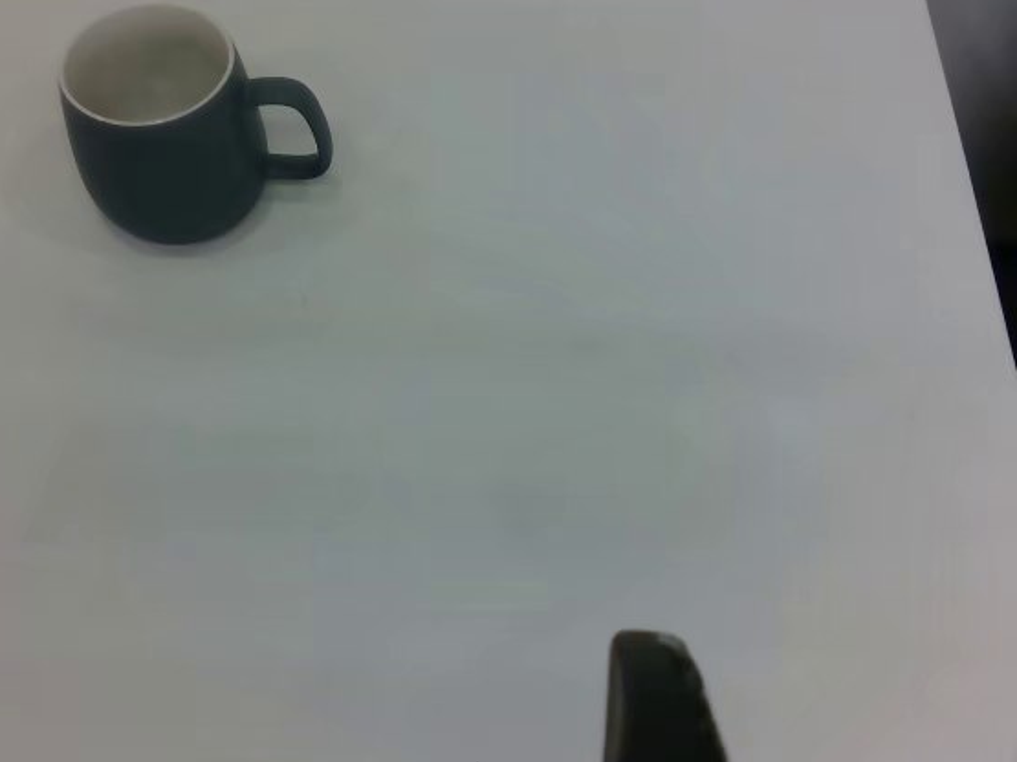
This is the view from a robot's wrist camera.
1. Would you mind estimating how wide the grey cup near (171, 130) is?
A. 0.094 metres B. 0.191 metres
A. 0.094 metres
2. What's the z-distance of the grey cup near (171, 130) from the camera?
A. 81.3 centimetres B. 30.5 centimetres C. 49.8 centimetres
C. 49.8 centimetres
